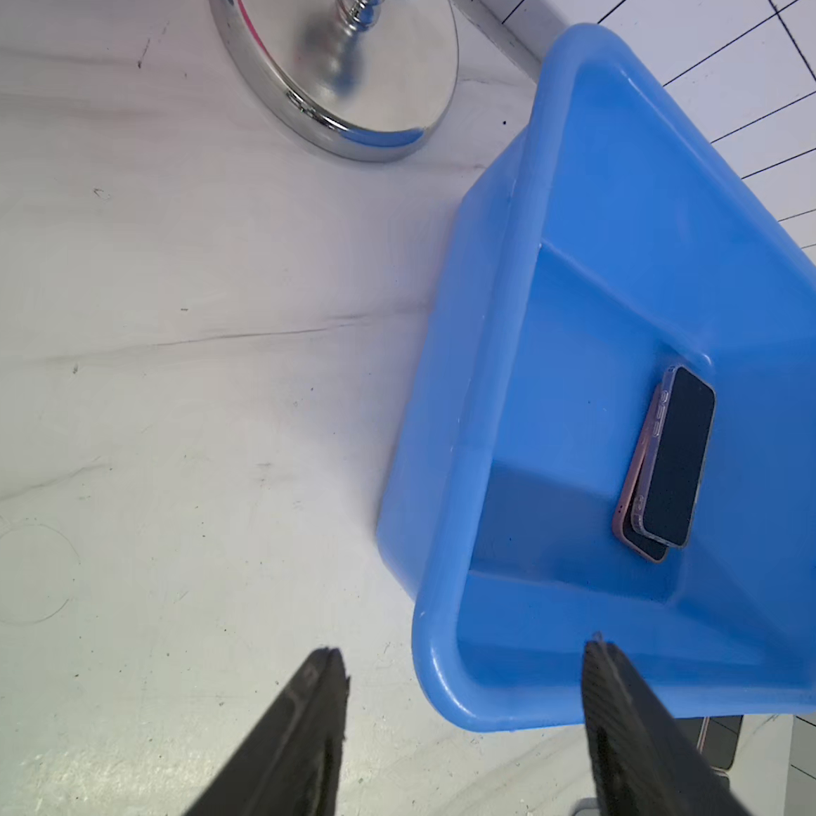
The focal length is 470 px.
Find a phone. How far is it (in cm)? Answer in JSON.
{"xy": [683, 401], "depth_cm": 44.3}
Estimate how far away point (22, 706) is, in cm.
20.5
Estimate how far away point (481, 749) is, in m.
0.344
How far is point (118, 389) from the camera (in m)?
0.225
